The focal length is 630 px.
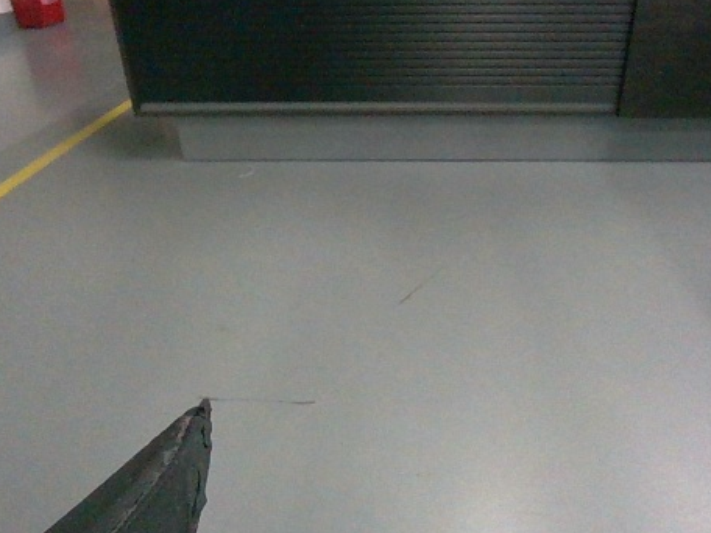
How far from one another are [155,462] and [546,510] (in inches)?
31.01

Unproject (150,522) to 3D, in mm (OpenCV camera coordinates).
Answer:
(-26, 32, 80)

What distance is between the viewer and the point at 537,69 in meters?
1.68

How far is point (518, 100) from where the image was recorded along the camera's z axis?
1.74 m

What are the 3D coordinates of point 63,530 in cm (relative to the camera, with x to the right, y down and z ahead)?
(-3.4, 3.1, 7.4)

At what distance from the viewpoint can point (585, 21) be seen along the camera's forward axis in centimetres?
162.8

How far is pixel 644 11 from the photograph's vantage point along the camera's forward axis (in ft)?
5.26

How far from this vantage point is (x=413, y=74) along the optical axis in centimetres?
169.3

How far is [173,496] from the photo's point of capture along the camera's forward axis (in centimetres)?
8.6

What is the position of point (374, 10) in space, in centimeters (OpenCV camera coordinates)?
(5.3, -66.3, 163.0)

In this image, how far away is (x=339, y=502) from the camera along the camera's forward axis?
31.72 inches

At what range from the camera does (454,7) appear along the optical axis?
1634 millimetres

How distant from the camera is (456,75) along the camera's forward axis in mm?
1692
